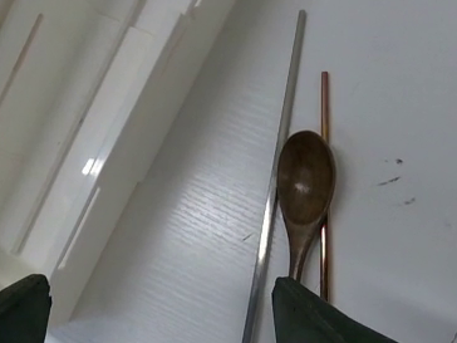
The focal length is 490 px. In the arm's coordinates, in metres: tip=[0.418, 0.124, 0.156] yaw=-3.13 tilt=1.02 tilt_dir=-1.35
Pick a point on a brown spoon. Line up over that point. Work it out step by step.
Brown spoon: pixel (305, 184)
Where the gripper would land: (247, 283)
Gap right in the picture ≈ 0.035 m
Gap up in the picture ≈ 0.052 m
Picture right, in the arm's axes = (cos(yaw), sin(yaw)) = (cos(-3.13), sin(-3.13)) = (-1.000, -0.012)
Picture up, in the arm's axes = (-sin(yaw), cos(yaw)) = (0.012, -1.000)
Move = gap right × picture right + gap up × picture up = 0.035 × (-1.000, -0.012) + 0.052 × (0.012, -1.000) = (-0.034, -0.052) m
Target = tip + move = (0.418, 0.124) + (-0.034, -0.052) = (0.384, 0.072) m
Distance to move = √((-0.034)² + (-0.052)²) = 0.062 m
Lined up before the move (within 0.02 m)? 0.062 ≥ 0.02, so no
